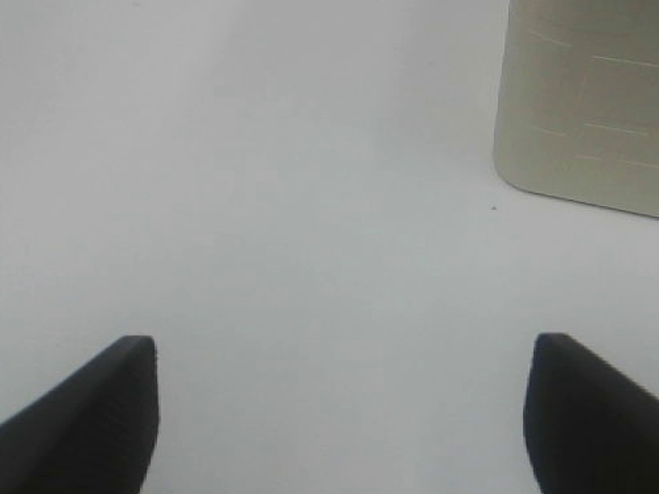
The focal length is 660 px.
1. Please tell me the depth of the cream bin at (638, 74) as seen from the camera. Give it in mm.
I'd estimate 349 millimeters.
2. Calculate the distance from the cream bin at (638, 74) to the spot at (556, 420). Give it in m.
About 0.299 meters apart.
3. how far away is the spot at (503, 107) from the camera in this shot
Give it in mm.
Roughly 407 millimeters.
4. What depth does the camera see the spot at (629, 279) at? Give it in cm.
I'd estimate 40.8 centimeters.
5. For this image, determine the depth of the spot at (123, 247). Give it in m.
It's 0.433 meters away.
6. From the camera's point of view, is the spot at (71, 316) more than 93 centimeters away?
No
